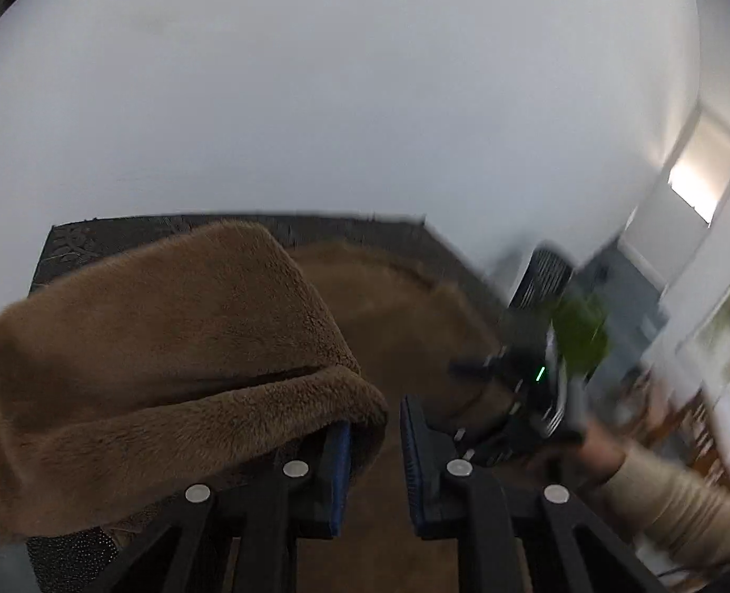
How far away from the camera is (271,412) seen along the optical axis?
0.089 metres

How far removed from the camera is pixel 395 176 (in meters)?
0.731

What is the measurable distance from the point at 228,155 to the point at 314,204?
0.224m

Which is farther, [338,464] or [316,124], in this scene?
[316,124]

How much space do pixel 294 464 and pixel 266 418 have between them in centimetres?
1.8

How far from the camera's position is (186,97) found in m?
0.398

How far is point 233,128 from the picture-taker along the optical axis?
1.580ft

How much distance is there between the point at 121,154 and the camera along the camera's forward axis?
1.299ft

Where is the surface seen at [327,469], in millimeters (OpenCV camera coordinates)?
(-10, 43, 74)

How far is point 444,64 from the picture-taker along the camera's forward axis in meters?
0.559

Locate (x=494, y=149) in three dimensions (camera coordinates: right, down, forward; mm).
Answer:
(356, -420, 802)

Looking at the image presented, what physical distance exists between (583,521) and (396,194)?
78.4cm

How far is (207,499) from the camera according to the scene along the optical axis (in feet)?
0.197

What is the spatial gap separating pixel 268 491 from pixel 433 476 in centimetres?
4.1

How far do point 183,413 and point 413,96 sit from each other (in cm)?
70.5

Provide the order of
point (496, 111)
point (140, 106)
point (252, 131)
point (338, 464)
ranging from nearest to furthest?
1. point (338, 464)
2. point (140, 106)
3. point (252, 131)
4. point (496, 111)

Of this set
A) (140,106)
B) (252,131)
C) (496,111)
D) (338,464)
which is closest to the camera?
(338,464)

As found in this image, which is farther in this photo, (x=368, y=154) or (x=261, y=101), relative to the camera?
(x=368, y=154)

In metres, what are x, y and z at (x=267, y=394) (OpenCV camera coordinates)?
(-0.030, 0.029, 0.092)

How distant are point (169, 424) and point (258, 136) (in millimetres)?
560

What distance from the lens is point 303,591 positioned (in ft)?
0.663

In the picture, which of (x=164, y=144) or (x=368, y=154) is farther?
(x=368, y=154)

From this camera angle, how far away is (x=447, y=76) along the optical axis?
58.4cm
